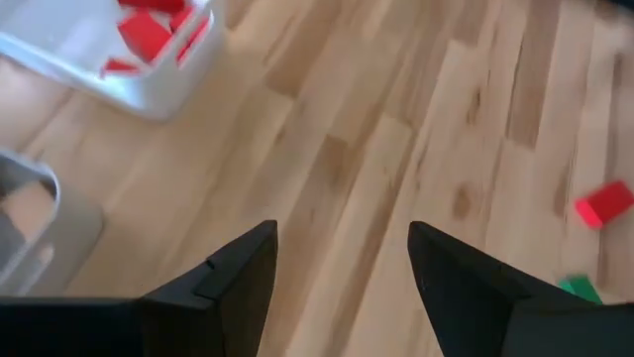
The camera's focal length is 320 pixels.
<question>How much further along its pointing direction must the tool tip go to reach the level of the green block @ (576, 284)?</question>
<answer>About 15.6 cm.</answer>
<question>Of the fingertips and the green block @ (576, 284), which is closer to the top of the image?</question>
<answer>The fingertips are nearer the top of the image than the green block @ (576, 284).</answer>
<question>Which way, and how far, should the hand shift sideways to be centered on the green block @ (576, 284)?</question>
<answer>Roughly 23.5 cm right for the green block @ (576, 284).</answer>
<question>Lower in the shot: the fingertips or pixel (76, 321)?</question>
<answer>Pixel (76, 321) is lower in the shot.</answer>
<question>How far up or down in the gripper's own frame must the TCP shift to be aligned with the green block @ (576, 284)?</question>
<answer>For the arm to point straight at the green block @ (576, 284), its up/down shift in the gripper's frame is 14.0 cm down.</answer>
